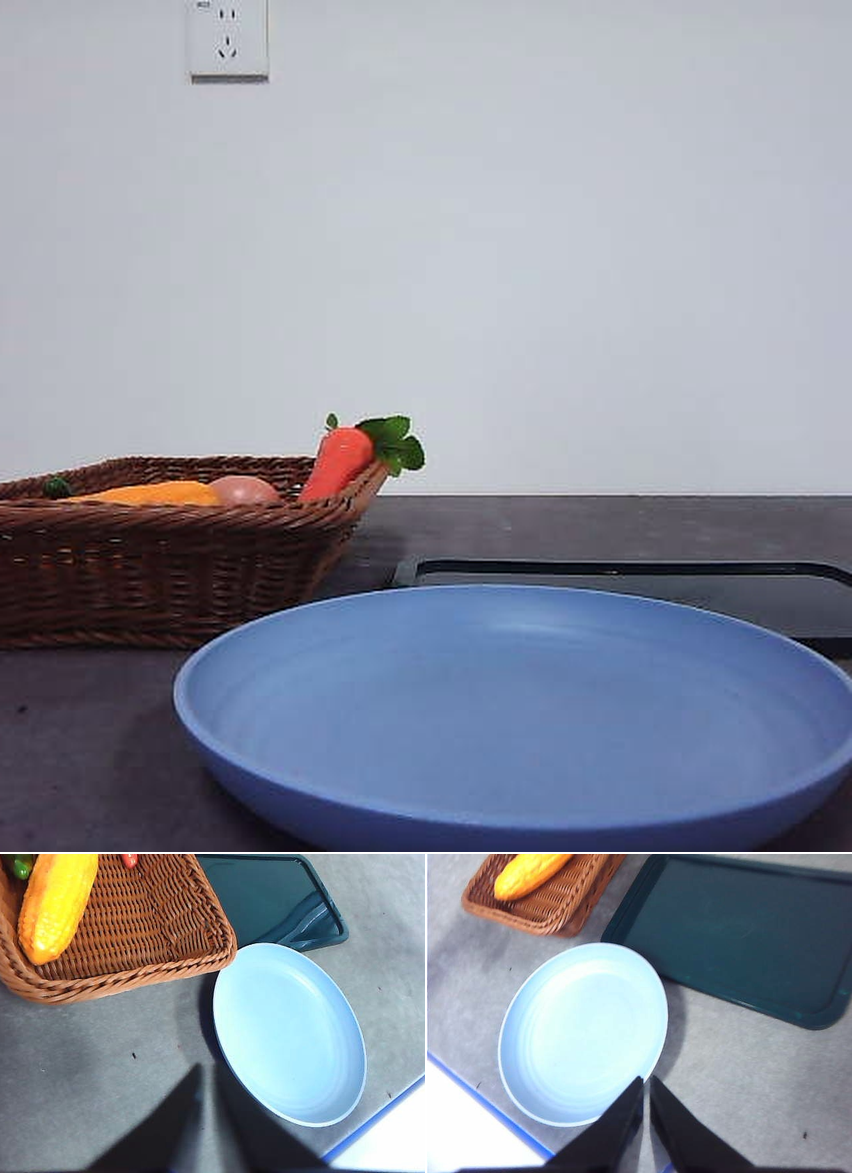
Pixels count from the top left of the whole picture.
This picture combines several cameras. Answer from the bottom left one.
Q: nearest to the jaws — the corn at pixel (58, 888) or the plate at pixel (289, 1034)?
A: The corn
